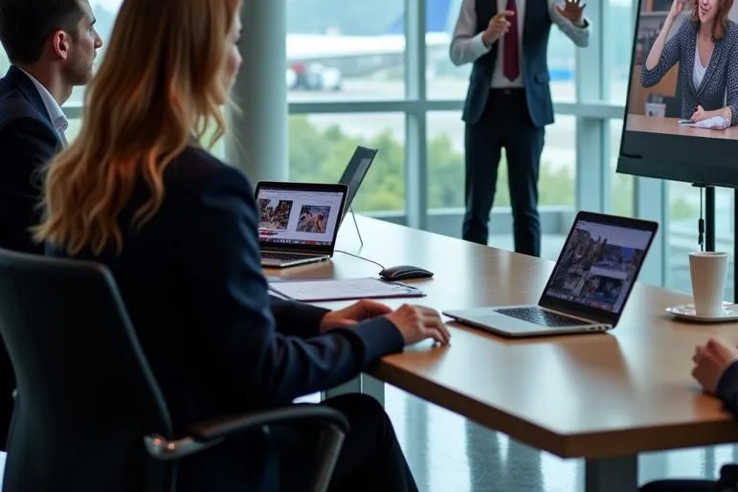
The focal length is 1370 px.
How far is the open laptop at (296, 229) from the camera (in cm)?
336.9
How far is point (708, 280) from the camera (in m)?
2.500
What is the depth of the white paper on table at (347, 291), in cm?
274.2
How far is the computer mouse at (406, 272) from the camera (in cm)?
293.2
